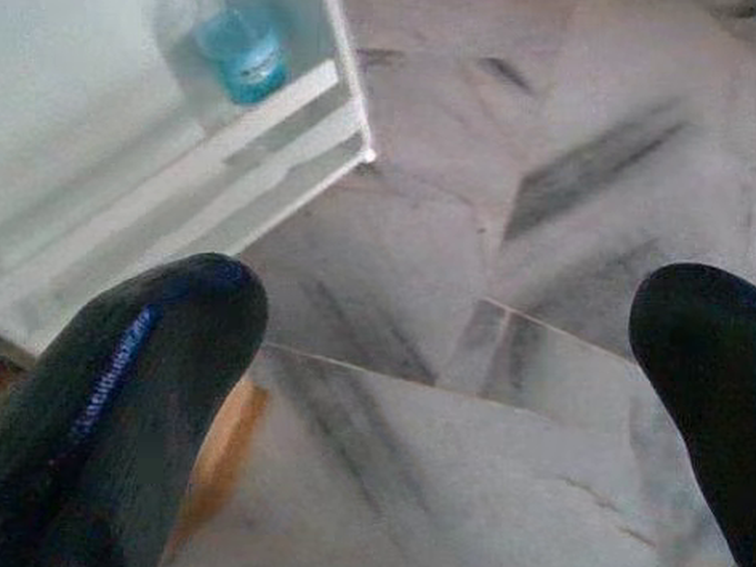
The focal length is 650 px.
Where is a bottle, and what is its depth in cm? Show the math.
Position in the image: (236, 36)
Opposite edges: (196, 42), (253, 4)
Size in the image = √((253 - 196)² + (42 - 4)²) = 69 px
Physical size ≈ 5.7 cm
Depth = focal length · physical size / size in the image = 650 · 5.7 / 69 = 53.7 cm
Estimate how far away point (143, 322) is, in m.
0.070
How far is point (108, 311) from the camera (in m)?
0.071
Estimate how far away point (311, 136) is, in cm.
59.3
